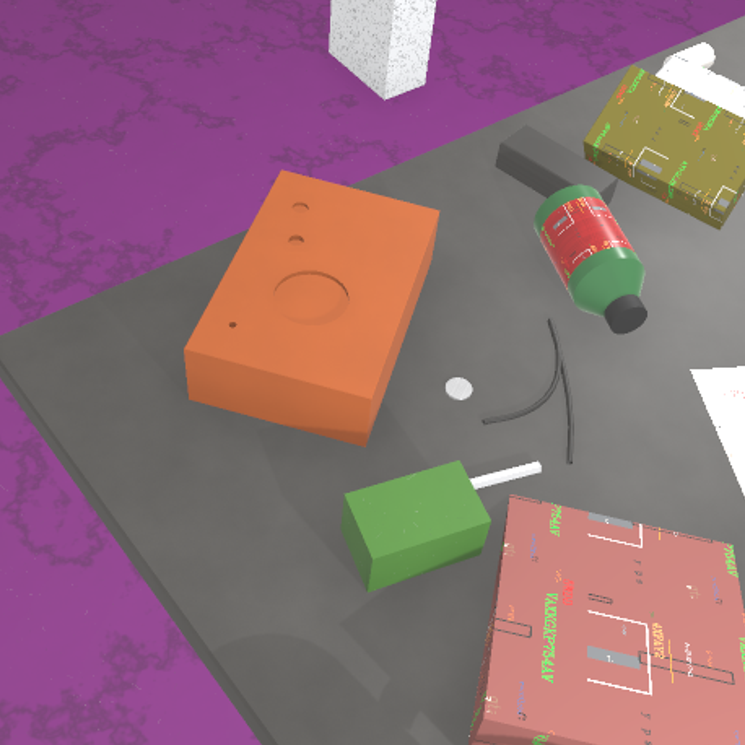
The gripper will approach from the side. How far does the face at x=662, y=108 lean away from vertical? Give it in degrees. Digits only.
57
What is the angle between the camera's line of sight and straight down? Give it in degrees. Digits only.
40
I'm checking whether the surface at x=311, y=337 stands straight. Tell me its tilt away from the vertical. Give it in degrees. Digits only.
90
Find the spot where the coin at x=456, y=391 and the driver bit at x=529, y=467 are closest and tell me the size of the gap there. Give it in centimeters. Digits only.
6.7
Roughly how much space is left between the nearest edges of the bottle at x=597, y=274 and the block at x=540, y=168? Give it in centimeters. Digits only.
1.5
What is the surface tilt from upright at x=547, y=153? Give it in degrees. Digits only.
90
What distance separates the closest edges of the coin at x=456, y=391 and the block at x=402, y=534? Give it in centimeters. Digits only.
8.2
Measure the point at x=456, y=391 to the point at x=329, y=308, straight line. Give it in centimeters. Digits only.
11.0
